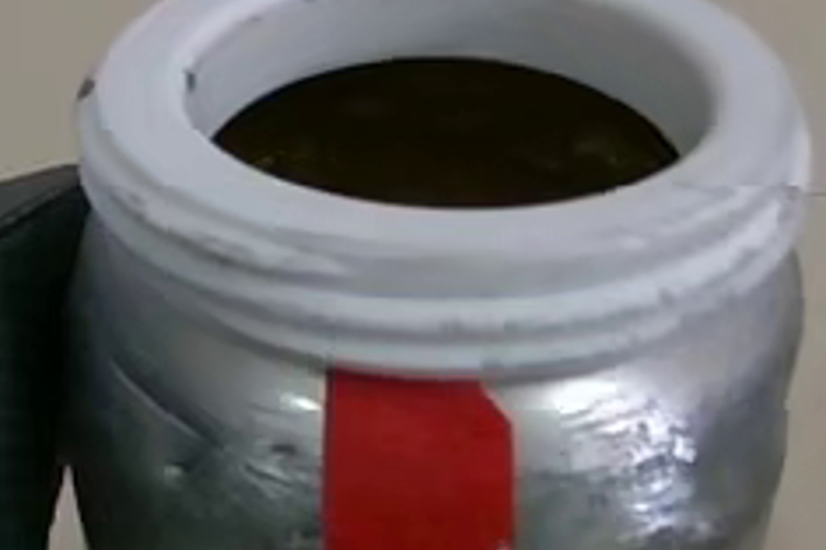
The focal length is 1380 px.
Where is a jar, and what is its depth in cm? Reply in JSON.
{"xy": [439, 516], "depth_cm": 6.6}
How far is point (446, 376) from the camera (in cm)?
6.7
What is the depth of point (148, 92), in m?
0.08
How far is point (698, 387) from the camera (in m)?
0.07
